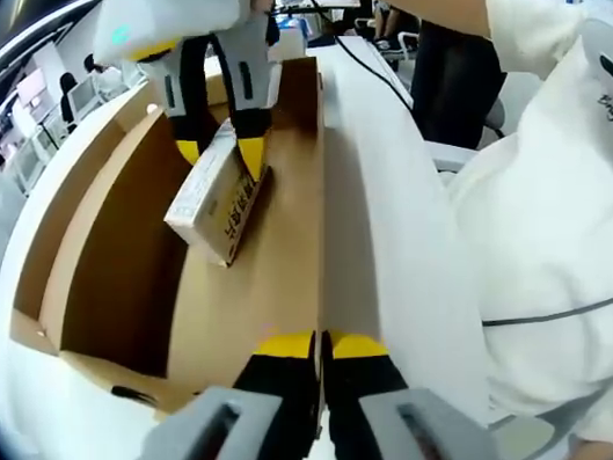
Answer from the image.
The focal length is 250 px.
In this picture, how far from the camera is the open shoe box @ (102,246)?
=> Around 0.130 meters.
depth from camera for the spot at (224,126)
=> I'd say 0.197 meters.
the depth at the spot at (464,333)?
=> That's 0.150 meters.
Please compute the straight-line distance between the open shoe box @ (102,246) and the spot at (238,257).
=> It comes to 0.113 meters.
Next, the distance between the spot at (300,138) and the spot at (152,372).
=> Around 0.282 meters.
